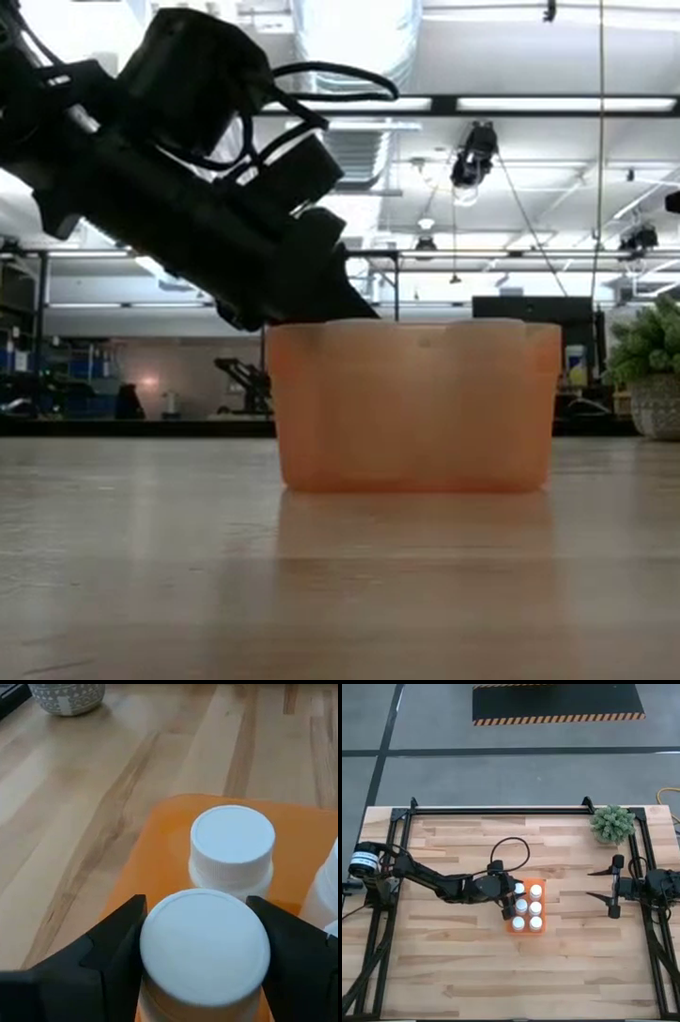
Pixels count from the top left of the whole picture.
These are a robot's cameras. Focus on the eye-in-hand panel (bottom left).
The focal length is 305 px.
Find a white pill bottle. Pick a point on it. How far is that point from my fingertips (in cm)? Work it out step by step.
Where the fingertips would meet: at (198, 909), depth ≈ 11.0 cm
White pill bottle: at (206, 950), depth ≈ 8.6 cm
Ahead = object depth - fingertip depth = 8.6 - 11.0 = -2.4 cm
Right of the fingertips ≈ 0.0 cm
Down from the fingertips ≈ 0.8 cm
Distance = sqrt(ahead^2 + right^2 + down^2) = sqrt((-2.4)^2 + 0.0^2 + 0.8^2) = 2.5 cm
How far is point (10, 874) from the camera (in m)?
0.243
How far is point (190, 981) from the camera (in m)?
0.081
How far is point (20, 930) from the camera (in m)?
0.206
